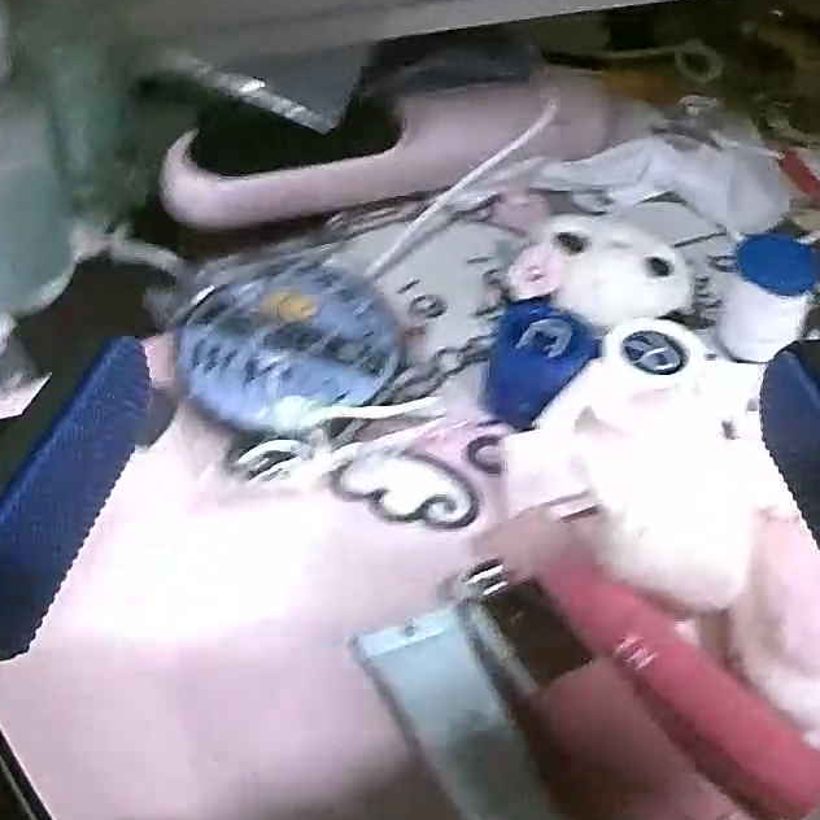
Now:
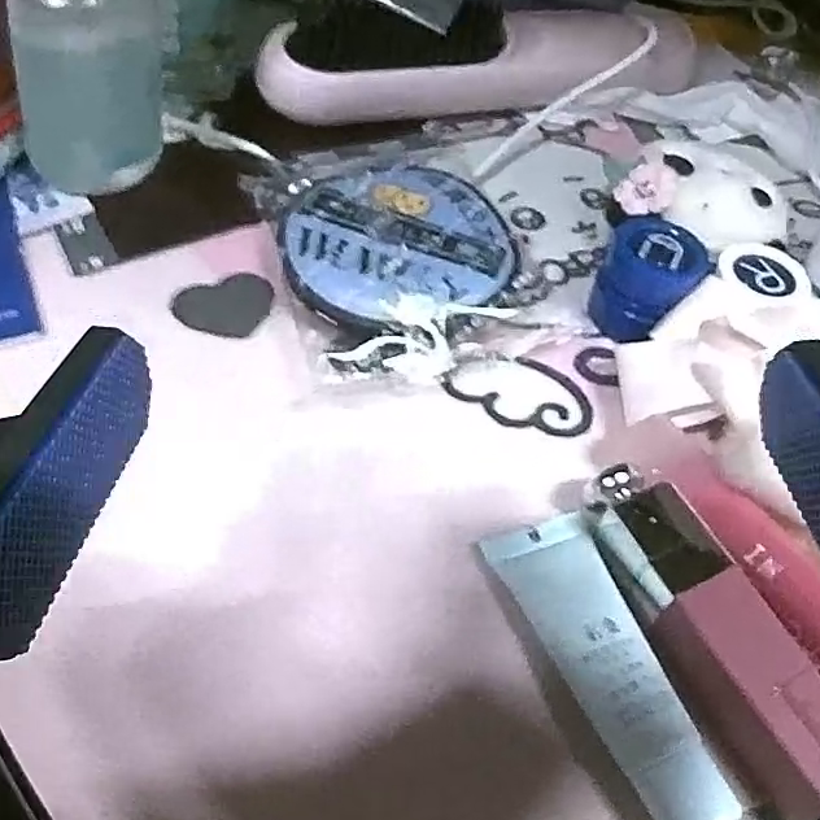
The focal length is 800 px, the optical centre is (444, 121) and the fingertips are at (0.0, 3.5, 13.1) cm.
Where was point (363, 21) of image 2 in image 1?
[262, 121]
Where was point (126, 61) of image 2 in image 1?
[28, 189]
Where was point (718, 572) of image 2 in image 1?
[584, 665]
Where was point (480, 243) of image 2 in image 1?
[365, 342]
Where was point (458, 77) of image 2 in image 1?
[358, 168]
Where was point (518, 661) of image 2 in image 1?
[395, 747]
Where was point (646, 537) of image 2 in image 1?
[514, 631]
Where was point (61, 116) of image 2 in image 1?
out of view
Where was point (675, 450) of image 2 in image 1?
[551, 541]
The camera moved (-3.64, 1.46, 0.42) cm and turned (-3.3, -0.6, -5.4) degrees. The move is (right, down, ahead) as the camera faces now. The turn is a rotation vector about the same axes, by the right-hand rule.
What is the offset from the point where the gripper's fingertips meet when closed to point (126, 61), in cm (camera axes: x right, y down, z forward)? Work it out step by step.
Match in image 1: (28, 189)
Lens distortion: too large to triangulate
Estimated depth ≈ 22.5 cm
Right of the camera ≈ -9.5 cm
Down from the camera ≈ -1.8 cm
From the fingertips = (right, down, depth) − fingertips = (-9.5, -1.8, 22.5) − (0.0, 3.5, 13.1) = (-9.5, -5.3, 9.4) cm
Would the fingertips close on that exact spot? no
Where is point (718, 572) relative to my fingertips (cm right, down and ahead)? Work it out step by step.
Match in image 1: (584, 665)
Lens distortion: too large to triangulate
Estimated depth ≈ 13.9 cm
Right of the camera ≈ 5.6 cm
Down from the camera ≈ 9.3 cm
From the fingertips = (right, down, depth) − fingertips = (5.6, 9.3, 13.9) − (0.0, 3.5, 13.1) = (5.6, 5.8, 0.8) cm
Would the fingertips close on that exact spot? no
